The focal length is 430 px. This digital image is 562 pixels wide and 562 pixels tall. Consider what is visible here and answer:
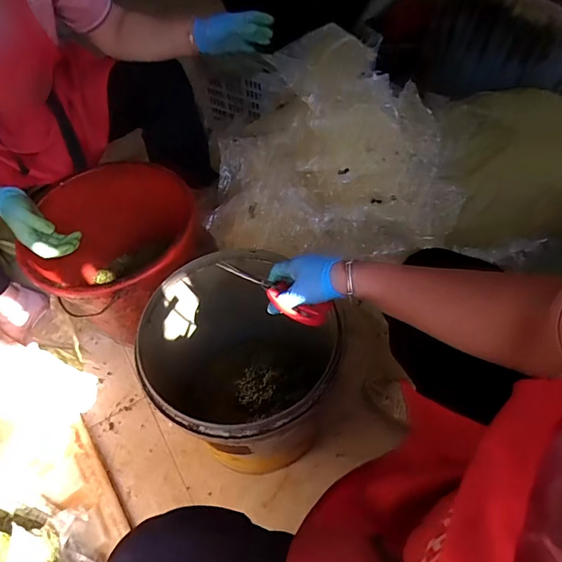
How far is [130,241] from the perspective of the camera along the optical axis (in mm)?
1079

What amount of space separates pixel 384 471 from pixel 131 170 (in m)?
0.78

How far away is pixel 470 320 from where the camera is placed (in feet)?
1.45

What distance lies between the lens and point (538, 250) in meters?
0.98

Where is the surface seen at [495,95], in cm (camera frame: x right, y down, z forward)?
(53.9, -46.7, 110.6)

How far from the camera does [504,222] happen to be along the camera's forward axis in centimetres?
96.7

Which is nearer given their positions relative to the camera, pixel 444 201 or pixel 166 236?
pixel 444 201

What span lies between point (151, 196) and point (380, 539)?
0.82 m

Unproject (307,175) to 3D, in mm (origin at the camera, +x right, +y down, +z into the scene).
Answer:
(56, -227, 925)

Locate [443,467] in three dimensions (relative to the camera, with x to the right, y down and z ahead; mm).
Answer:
(191, 220, 514)

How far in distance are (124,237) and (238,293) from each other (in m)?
0.43

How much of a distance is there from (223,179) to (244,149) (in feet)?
0.32

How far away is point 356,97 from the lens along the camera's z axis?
0.87 m

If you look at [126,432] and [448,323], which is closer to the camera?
[448,323]

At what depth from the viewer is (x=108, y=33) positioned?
0.92 metres

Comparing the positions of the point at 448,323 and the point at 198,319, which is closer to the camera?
the point at 448,323

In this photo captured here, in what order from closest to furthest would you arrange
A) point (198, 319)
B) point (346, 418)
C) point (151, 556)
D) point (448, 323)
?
1. point (151, 556)
2. point (448, 323)
3. point (198, 319)
4. point (346, 418)

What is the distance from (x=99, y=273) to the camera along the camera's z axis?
1076mm

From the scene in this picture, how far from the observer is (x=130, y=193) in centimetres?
98.9

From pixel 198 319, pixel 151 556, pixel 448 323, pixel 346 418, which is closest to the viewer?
pixel 151 556

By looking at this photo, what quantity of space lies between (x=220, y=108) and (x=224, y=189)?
596mm

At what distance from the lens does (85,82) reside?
3.180 feet

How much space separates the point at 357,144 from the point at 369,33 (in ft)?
2.29
